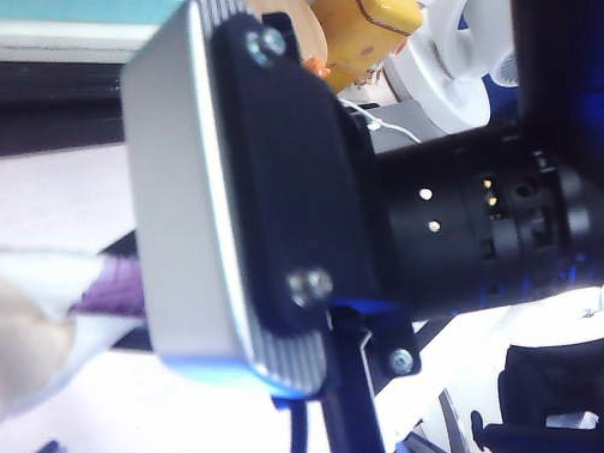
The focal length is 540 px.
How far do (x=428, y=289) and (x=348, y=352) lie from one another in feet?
0.10

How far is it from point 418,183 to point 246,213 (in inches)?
3.15

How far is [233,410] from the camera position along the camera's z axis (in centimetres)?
36.7

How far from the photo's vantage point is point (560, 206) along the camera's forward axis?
5.78 inches

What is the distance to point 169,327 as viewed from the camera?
9.4 cm

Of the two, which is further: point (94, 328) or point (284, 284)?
point (94, 328)

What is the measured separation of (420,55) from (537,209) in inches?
24.25

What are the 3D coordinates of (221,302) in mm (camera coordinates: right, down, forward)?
(-13, 12, 88)

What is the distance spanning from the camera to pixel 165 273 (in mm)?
93

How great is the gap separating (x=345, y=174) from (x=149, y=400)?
0.27 m

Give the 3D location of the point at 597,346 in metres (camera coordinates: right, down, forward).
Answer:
(0.632, 0.259, 1.193)

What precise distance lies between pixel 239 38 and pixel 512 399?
1.34 meters

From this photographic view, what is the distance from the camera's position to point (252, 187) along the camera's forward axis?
87mm

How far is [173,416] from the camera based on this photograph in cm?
33.6

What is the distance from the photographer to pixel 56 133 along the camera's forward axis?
34.1 centimetres

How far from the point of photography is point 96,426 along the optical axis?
11.87 inches

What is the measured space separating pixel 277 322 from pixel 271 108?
1.45 inches

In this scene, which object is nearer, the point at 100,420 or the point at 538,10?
the point at 538,10

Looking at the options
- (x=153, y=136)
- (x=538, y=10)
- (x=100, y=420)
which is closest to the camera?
(x=153, y=136)

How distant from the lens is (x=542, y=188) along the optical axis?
0.488 feet

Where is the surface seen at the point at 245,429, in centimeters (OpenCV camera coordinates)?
(-3.9, 13.9, 36.8)

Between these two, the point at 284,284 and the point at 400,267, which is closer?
the point at 284,284

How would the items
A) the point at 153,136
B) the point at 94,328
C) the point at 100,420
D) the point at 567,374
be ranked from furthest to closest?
the point at 567,374
the point at 100,420
the point at 94,328
the point at 153,136
